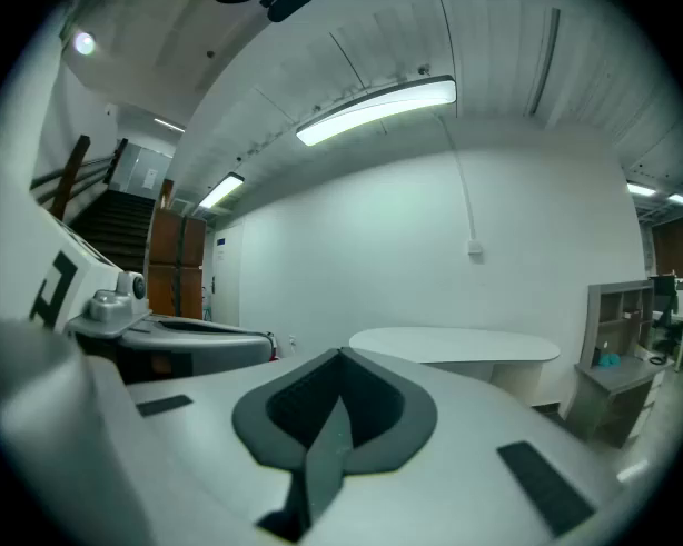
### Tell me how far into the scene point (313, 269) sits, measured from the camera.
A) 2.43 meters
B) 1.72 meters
B) 1.72 meters

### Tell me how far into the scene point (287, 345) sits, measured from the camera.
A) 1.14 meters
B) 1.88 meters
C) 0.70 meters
B) 1.88 meters

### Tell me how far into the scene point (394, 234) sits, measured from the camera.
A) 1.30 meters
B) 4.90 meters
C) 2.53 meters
A) 1.30 meters

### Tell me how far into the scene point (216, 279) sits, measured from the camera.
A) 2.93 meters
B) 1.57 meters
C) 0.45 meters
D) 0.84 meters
A) 2.93 meters

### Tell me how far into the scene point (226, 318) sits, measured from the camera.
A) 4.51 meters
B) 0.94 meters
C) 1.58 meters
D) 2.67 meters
D) 2.67 meters

